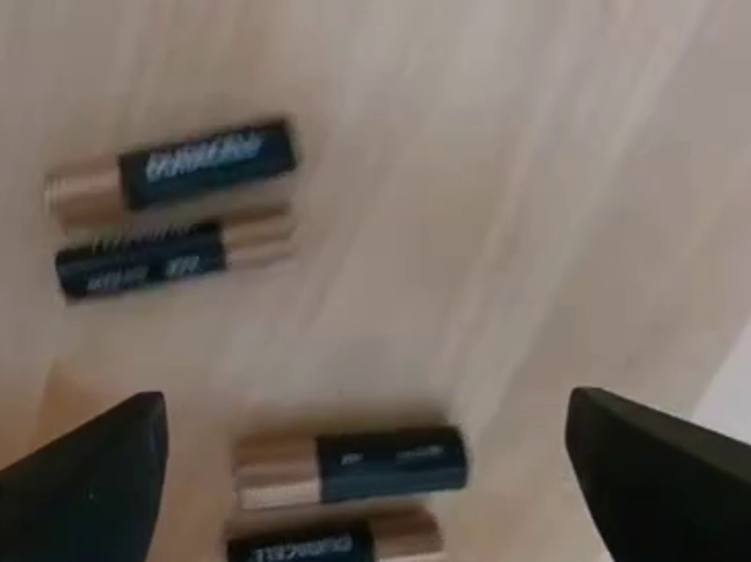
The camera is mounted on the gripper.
Q1. real length of the dark-and-copper AA battery seen at <167, 173>? Report lengths in inches. Number only.
A1. 1.7

Q2. Tell me how far into the scene the black-and-copper battery seen at <382, 550> sits, measured from the camera. Report lengths in inches. Number only.
A2. 5.5

